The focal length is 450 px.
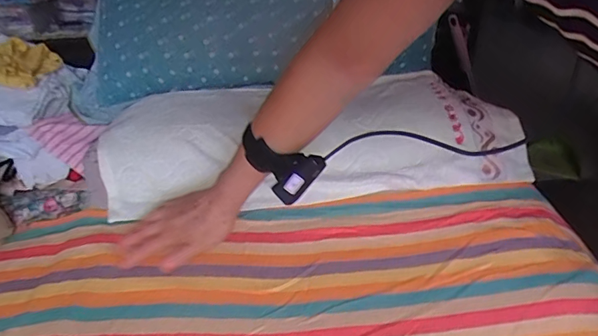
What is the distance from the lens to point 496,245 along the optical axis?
2.081 feet

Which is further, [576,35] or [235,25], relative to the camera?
[235,25]

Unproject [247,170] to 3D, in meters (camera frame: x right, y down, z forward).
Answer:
(-0.063, 0.003, 0.558)

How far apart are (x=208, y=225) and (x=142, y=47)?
0.435 meters

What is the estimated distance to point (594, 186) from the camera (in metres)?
1.817

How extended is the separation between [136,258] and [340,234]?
0.291 m

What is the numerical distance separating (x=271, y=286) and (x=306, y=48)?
31.4 centimetres

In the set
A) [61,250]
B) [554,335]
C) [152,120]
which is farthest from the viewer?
[152,120]

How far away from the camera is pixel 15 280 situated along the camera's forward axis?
615mm

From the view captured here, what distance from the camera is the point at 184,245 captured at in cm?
59.6

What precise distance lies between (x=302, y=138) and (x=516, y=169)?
1.326 feet

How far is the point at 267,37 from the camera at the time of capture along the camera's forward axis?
85.9 cm

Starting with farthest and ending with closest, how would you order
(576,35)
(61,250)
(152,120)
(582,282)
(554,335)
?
(152,120), (61,250), (582,282), (554,335), (576,35)

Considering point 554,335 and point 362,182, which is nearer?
point 554,335

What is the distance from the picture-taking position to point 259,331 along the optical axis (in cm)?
55.1

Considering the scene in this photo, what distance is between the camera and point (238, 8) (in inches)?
33.77

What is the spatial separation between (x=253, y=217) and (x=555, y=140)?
70.27 inches

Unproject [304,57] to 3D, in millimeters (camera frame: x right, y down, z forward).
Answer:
(6, -119, 488)

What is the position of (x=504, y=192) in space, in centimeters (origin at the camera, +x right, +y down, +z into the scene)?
(32.7, 3.9, 72.2)

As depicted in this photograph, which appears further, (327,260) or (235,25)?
(235,25)

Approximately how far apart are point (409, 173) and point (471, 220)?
11.7 centimetres

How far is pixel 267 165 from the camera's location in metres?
0.561

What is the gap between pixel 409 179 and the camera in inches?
28.28
